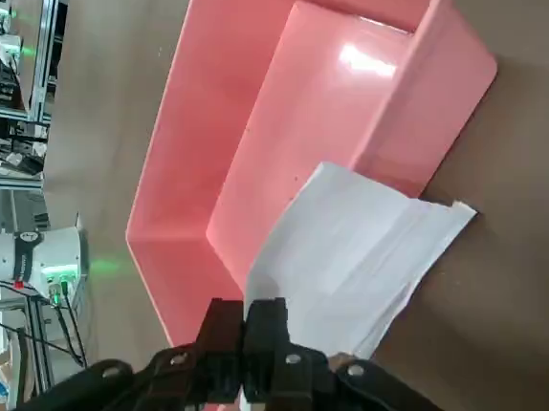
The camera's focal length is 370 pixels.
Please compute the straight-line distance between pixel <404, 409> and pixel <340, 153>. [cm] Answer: About 25.2 centimeters
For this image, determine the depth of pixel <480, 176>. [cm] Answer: About 23.3 centimeters
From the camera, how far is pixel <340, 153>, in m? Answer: About 0.316 meters
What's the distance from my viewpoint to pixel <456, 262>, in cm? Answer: About 24.3 centimeters
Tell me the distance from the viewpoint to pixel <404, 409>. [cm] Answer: About 8.3 centimeters
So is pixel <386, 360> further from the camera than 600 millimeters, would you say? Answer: No
